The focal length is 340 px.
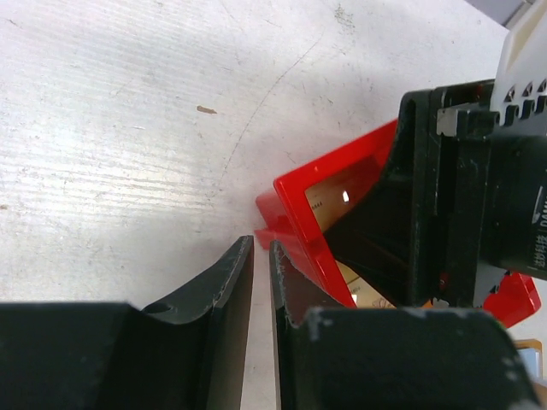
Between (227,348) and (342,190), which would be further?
(342,190)

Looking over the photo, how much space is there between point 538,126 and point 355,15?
0.169m

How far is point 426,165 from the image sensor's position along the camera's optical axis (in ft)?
0.421

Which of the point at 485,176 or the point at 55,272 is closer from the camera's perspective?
the point at 485,176

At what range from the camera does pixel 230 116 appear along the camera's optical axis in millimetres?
219

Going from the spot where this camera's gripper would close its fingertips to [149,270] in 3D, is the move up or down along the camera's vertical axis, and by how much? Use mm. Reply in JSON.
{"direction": "down", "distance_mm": 20}

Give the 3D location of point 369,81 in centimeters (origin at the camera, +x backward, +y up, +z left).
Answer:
(-25.5, 9.7, -7.5)

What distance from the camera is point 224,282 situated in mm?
94

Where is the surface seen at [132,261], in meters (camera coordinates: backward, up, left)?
(-0.197, -0.031, 0.082)

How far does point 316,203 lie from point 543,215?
0.122 m

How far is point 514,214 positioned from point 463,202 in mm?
17

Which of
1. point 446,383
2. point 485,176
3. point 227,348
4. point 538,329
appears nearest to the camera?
point 446,383

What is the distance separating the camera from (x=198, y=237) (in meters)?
0.210

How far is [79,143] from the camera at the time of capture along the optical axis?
18.9 cm

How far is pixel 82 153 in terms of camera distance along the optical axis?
0.190m

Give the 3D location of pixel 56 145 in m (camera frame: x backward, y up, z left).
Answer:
(-0.186, 0.035, 0.120)

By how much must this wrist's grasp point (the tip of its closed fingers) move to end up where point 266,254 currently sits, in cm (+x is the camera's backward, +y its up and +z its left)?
(-7.5, -1.4, -0.1)

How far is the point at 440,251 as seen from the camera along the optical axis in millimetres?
144

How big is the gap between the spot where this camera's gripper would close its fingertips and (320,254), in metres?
0.028

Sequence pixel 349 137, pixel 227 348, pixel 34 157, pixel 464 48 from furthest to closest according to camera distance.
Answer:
1. pixel 464 48
2. pixel 349 137
3. pixel 34 157
4. pixel 227 348

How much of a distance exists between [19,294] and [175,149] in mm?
116

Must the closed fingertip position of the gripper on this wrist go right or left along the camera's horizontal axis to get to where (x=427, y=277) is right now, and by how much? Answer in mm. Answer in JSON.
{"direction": "right", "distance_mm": 74}

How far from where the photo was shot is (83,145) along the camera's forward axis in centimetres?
19.0

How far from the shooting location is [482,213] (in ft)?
0.388

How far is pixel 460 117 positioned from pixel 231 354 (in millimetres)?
104

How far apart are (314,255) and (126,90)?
14.7 cm
